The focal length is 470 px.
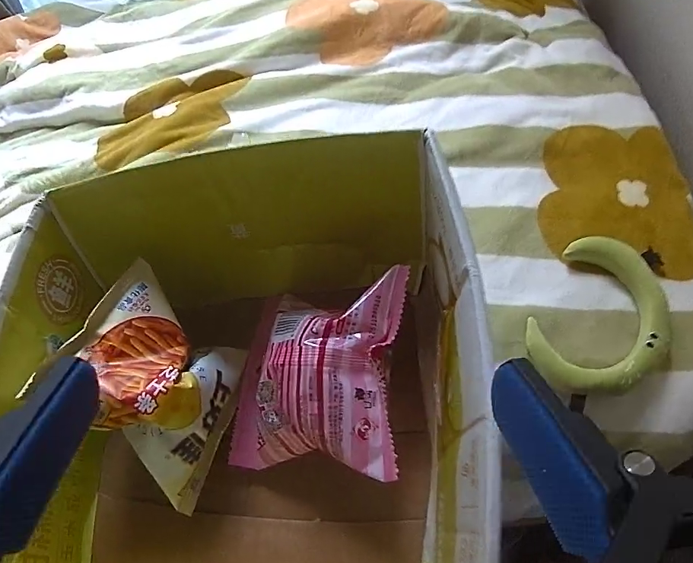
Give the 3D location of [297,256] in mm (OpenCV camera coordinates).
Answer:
(-32, -17, 304)

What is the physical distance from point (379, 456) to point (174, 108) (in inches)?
27.32

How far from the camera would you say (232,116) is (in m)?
0.702

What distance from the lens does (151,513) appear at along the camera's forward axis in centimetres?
26.3

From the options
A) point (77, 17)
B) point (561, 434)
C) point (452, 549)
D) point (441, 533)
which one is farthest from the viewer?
point (77, 17)

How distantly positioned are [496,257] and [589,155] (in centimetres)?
21.8

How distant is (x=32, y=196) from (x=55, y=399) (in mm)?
811

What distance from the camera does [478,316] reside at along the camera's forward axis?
0.575 ft

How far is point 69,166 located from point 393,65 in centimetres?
60.5

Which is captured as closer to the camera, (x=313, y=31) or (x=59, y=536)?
(x=59, y=536)

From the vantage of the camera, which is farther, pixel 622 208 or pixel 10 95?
pixel 10 95

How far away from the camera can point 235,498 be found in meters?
0.264

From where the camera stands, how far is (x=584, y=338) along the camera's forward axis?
1.567ft

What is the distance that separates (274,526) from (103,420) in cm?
11.7

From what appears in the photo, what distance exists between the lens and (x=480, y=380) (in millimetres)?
163

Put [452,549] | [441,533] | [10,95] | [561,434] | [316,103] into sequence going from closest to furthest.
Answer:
[561,434] < [452,549] < [441,533] < [316,103] < [10,95]

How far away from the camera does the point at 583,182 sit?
0.562 m

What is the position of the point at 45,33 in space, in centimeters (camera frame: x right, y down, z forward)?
(-80.7, -66.2, 93.8)

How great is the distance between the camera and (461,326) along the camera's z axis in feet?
0.634

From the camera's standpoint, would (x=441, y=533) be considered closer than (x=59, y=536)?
Yes

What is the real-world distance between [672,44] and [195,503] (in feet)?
3.236

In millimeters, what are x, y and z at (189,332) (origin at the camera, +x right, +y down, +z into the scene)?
(-112, 38, 325)

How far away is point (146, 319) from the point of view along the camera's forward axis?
0.851 feet
